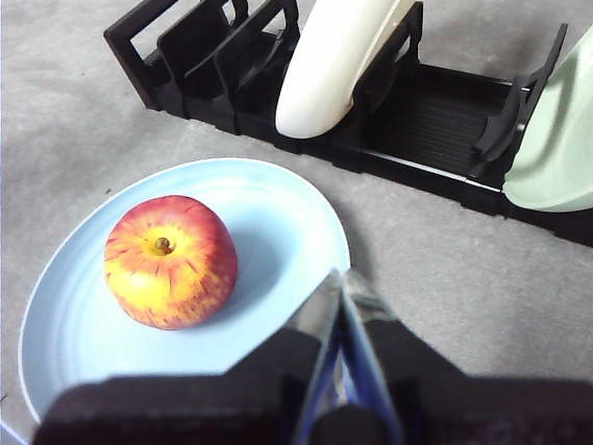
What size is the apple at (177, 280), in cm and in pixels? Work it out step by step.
Physical span ≈ 7.3 cm
Edges: (140, 203), (199, 323)
Span in the image = √((199 - 140)² + (323 - 203)²) = 134 px
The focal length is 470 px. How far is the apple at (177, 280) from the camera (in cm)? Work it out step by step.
Depth = focal length × physical span / span in the image = 470 × 7.3 / 134 = 25.6 cm
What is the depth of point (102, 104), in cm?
43.9
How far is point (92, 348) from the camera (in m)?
0.284
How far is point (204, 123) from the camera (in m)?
0.404
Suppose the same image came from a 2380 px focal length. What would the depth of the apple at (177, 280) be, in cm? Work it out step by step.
Depth = focal length × physical span / span in the image = 2380 × 7.3 / 134 = 129.7 cm
